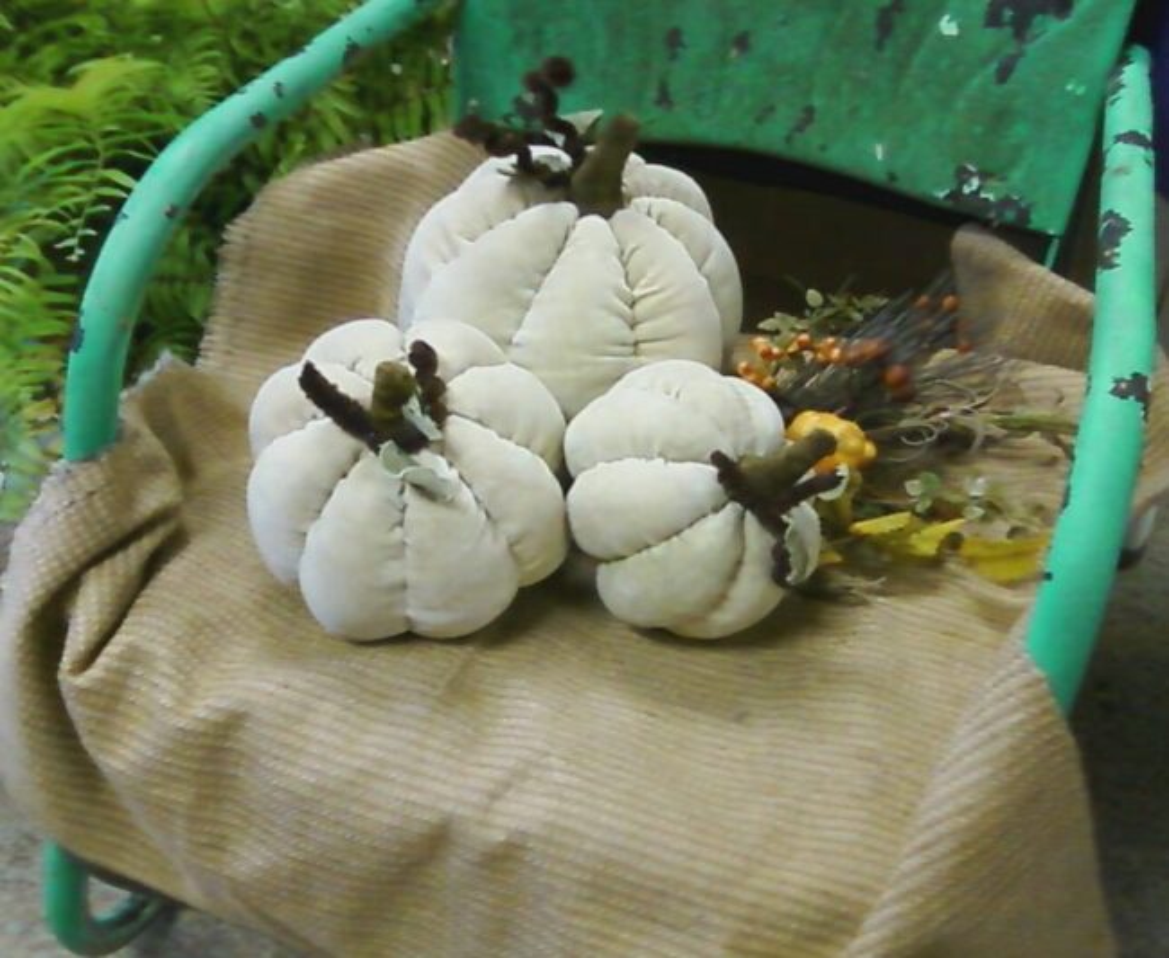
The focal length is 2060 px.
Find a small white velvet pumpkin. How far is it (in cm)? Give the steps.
Position in the image: (578, 272)
Edge pixels: (409, 254), (740, 290)
Size in pixels = sqrt((740 - 409)^2 + (290 - 254)^2) = 333 px
Physical size ≈ 18.0 cm
Distance from the camera = focal length * physical size / size in pixels = 2060 * 18.0 / 333 = 111.4 cm
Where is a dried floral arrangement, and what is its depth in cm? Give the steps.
Position in the image: (905, 434)
Edge pixels: (812, 290), (1002, 581)
Size in pixels = sqrt((1002 - 812)^2 + (581 - 290)^2) = 348 px
Physical size ≈ 19.7 cm
Distance from the camera = focal length * physical size / size in pixels = 2060 * 19.7 / 348 = 116.6 cm
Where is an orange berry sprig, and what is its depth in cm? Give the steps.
Position in the image: (858, 351)
Edge pixels: (740, 374), (964, 324)
Size in pixels = sqrt((964 - 740)^2 + (374 - 324)^2) = 230 px
Physical size ≈ 13.3 cm
Distance from the camera = focal length * physical size / size in pixels = 2060 * 13.3 / 230 = 119.1 cm
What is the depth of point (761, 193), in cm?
134.8
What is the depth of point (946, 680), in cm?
103.9
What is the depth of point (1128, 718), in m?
1.488
